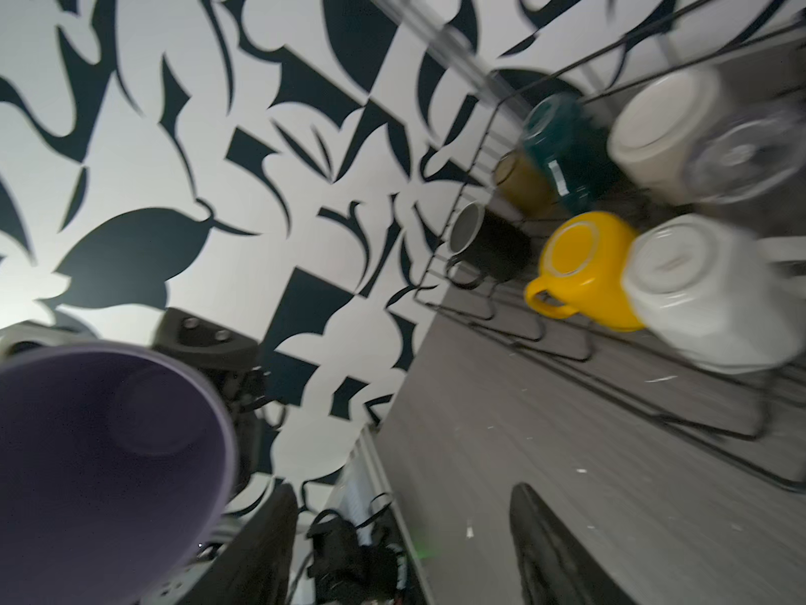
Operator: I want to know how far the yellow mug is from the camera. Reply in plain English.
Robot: It's roughly 276 millimetres from the lens.
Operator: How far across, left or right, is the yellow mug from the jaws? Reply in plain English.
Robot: Close to 145 millimetres to the right.
